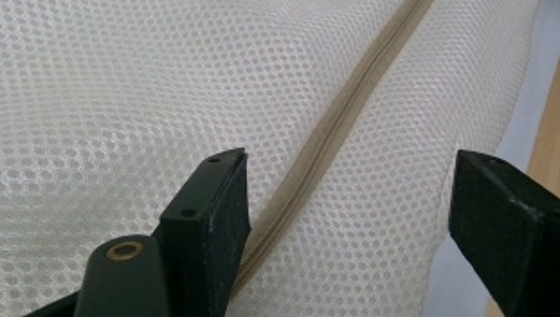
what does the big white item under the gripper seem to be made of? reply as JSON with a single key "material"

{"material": "mesh fabric"}

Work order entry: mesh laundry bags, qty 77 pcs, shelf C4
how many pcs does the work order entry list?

It lists 77 pcs.

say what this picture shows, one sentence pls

A dark two-jawed gripper is held over white mesh fabric with a tan zipper running across it.

What is the depth value of point x=107, y=108? Answer in a sentence.

The depth of point x=107, y=108 is 152mm.

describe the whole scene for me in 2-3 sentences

White mesh fabric fills most of the view, with a tan zipper running diagonally across it. Two dark gripper jaws come in from the lower left and the right. Along the right edge there's a pale bluish-grey strip and a bit of light wood-coloured surface.

